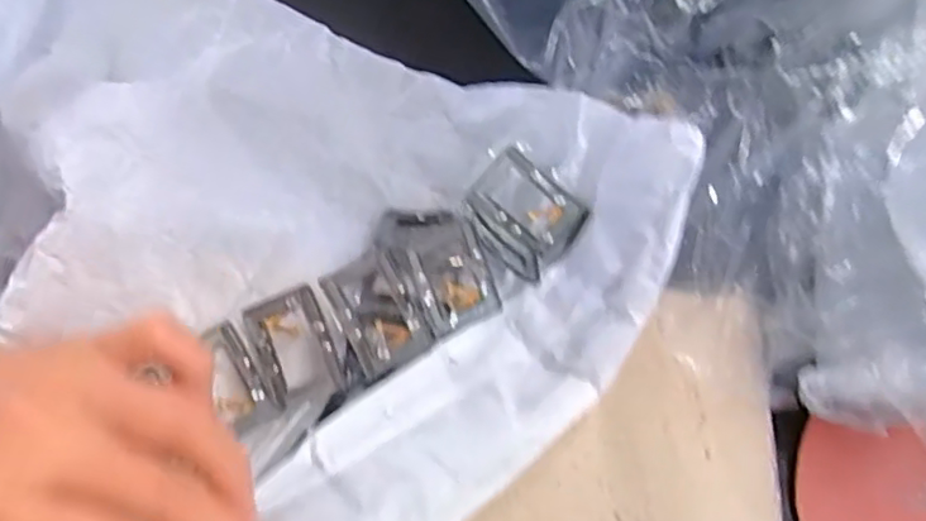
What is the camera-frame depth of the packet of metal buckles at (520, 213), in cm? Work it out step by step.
Edge pixels: (477, 179), (565, 253)
Real size parallel to the image plane ≈ 4.8 cm
Size in the image = √((565 − 477)² + (253 − 179)²) = 115 px
Focal length ≈ 750 px
Depth = focal length × real size / size in the image = 750 × 4.8 / 115 = 31.3 cm
